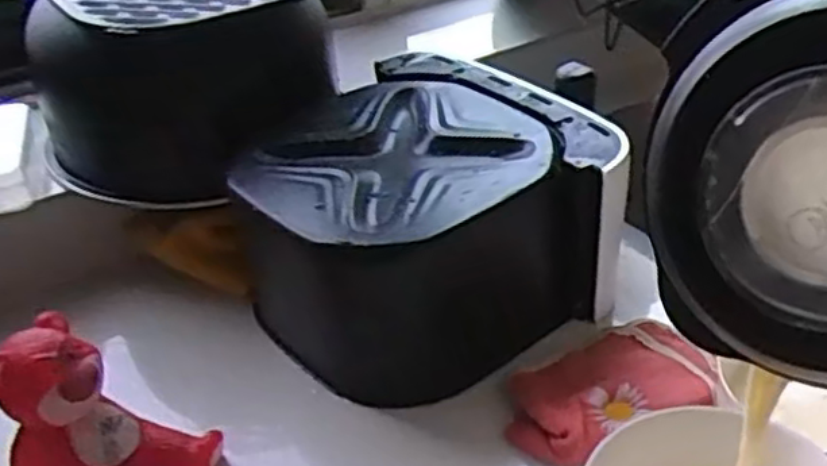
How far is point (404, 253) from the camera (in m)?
0.519
